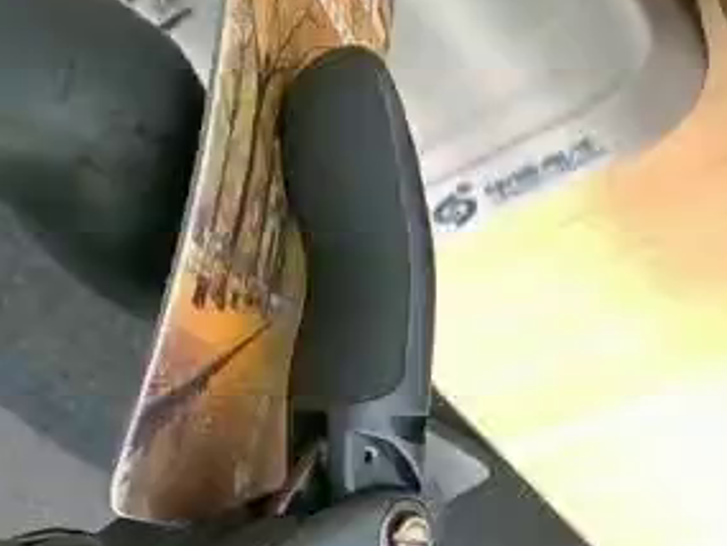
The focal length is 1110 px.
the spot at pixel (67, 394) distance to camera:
155.8 cm
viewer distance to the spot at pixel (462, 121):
21.2 cm
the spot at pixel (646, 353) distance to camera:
29.7 cm
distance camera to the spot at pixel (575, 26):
19.8 cm
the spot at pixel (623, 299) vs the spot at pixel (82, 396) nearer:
The spot at pixel (623, 299)
